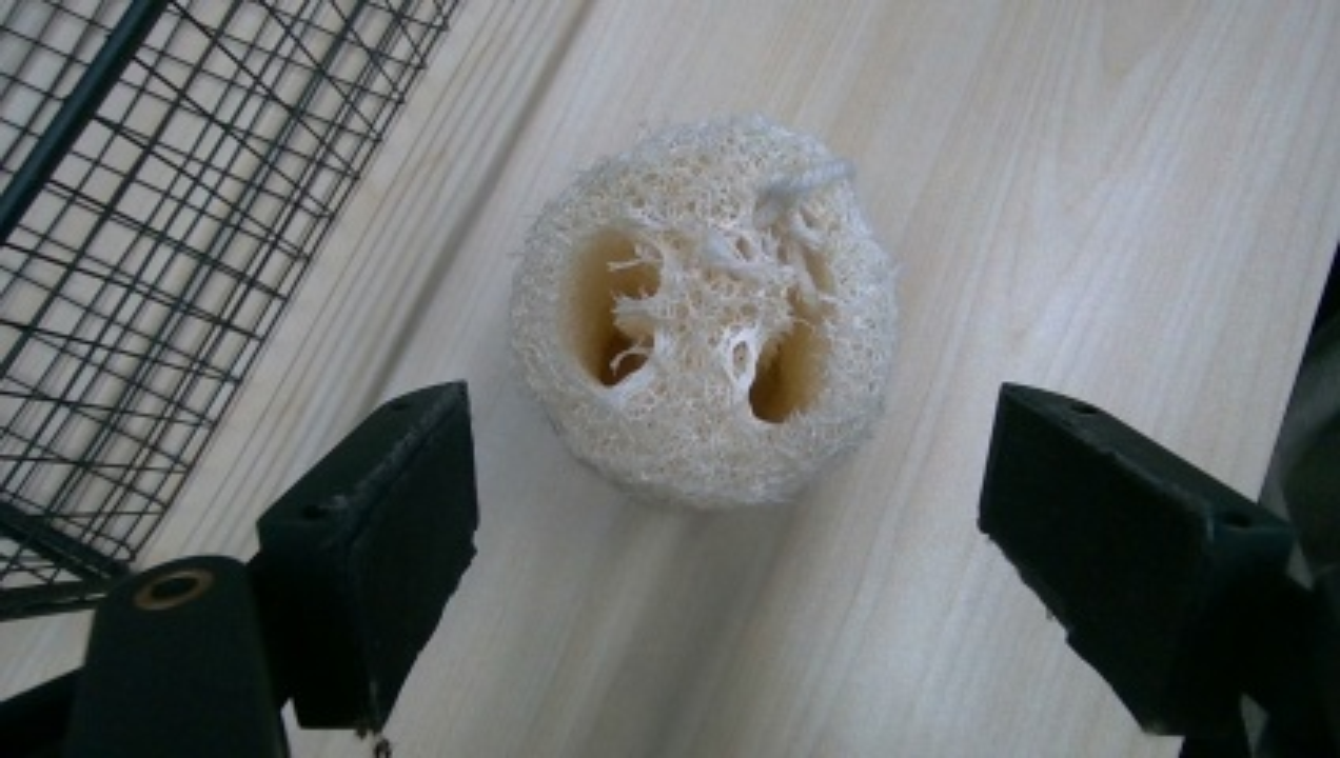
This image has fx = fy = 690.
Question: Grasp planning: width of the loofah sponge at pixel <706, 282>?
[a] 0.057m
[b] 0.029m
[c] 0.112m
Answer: a

